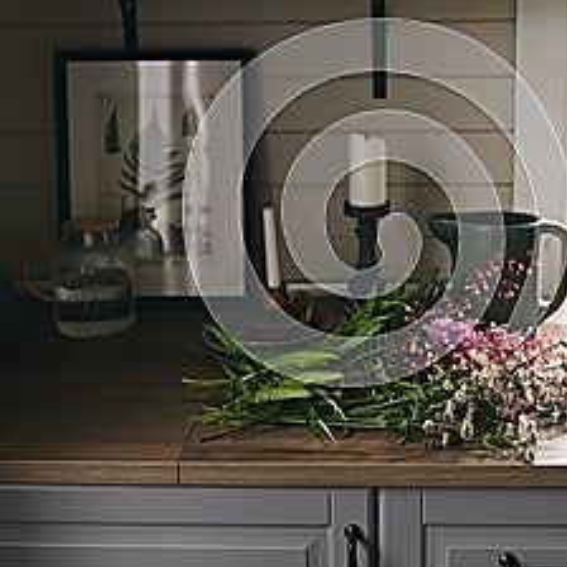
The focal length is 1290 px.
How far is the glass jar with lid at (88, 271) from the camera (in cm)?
210.4
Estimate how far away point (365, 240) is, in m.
2.16
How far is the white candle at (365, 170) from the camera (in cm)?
214.6
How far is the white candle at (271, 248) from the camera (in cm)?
212.3
